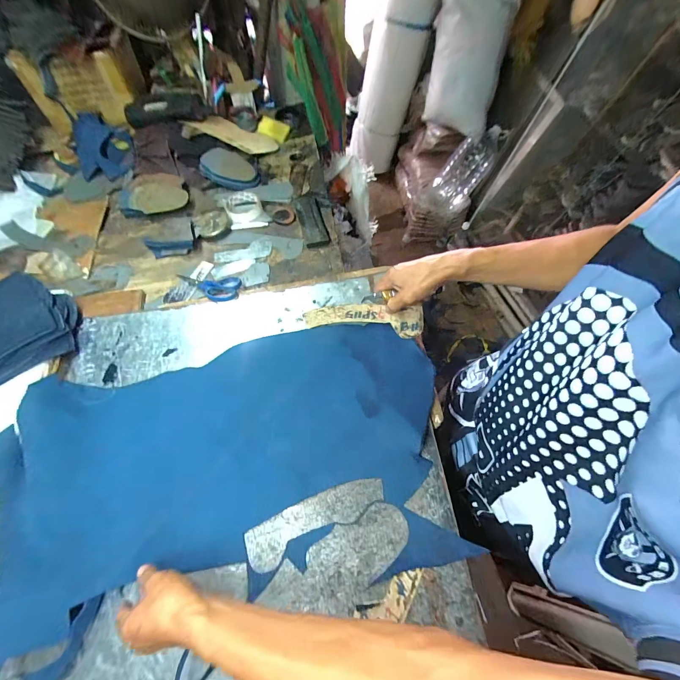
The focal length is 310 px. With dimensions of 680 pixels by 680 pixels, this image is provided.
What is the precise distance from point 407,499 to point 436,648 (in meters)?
0.233

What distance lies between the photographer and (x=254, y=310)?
0.598 meters

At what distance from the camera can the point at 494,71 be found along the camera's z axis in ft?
4.869

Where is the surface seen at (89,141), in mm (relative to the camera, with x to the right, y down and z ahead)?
(-678, -536, 828)

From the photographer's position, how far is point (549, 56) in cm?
132.9

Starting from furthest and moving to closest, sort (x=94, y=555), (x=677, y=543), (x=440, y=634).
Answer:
(x=94, y=555) → (x=440, y=634) → (x=677, y=543)

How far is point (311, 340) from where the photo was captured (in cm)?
55.1

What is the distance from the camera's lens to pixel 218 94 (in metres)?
0.890

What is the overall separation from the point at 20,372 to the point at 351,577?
25.54 inches

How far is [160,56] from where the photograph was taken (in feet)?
3.107

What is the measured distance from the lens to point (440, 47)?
138.4cm

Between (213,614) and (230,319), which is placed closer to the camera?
(213,614)

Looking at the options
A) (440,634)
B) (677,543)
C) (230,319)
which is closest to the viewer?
(677,543)

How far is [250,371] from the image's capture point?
1.782 feet

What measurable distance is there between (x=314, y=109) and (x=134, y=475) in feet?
3.375

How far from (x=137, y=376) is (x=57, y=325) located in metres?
0.167

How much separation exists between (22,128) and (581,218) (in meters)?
1.983

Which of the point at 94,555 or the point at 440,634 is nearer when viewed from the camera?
the point at 440,634

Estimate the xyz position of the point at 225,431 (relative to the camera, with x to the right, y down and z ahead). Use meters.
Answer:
(-0.185, 0.149, 0.497)

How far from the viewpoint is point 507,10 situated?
126.8cm

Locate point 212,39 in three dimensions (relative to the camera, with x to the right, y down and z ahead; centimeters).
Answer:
(-50.8, -119.9, 122.6)

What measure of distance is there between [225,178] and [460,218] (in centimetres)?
129.4
